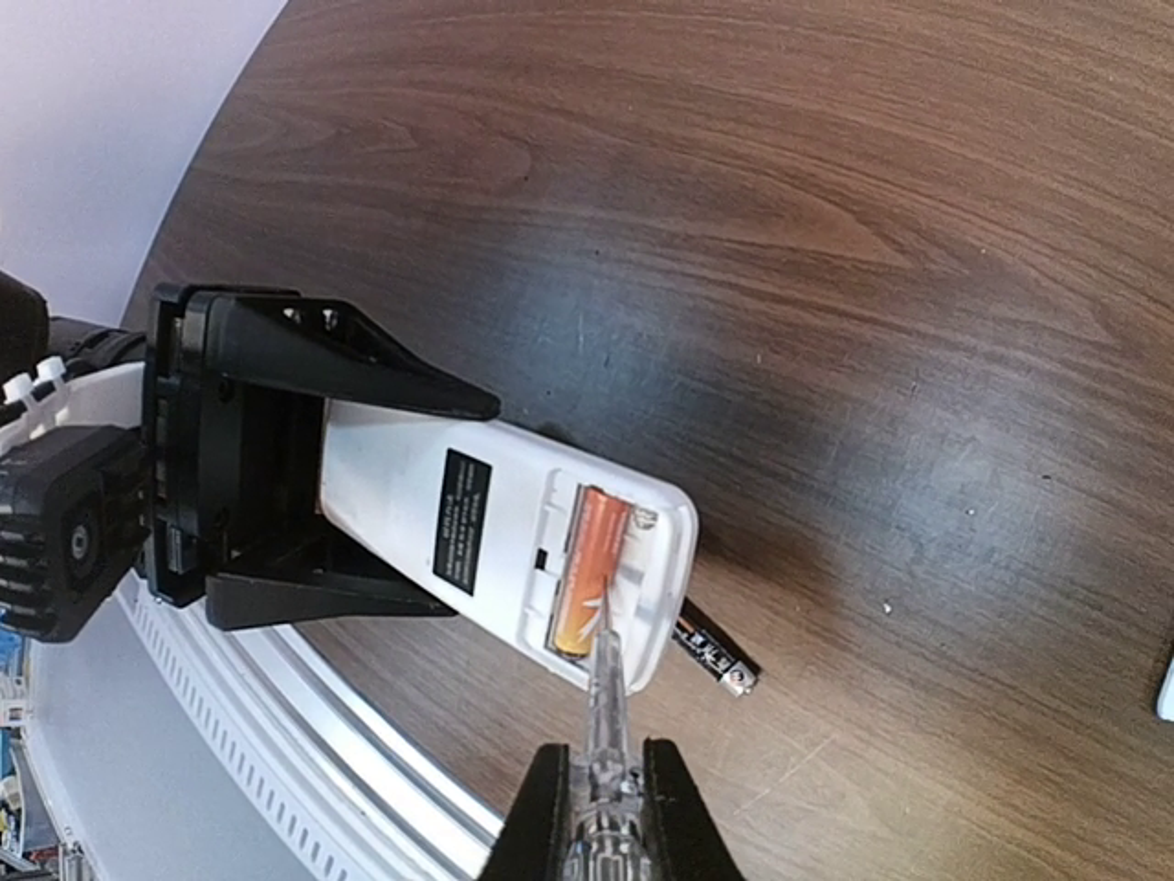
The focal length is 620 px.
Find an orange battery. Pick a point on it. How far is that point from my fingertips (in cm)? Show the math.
Where the fingertips would meet: at (606, 769), depth ~ 9.2 cm
Orange battery: at (600, 514), depth ~ 13.9 cm
Ahead = object depth - fingertip depth = 13.9 - 9.2 = 4.7 cm
Right of the fingertips ~ -0.1 cm
Down from the fingertips ~ -3.7 cm
Straight-line distance = sqrt(ahead**2 + right**2 + down**2) = sqrt(4.7**2 + (-0.1)**2 + (-3.7)**2) = 6.0 cm
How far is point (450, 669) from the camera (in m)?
0.252
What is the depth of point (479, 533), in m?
0.155
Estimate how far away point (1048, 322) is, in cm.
17.6
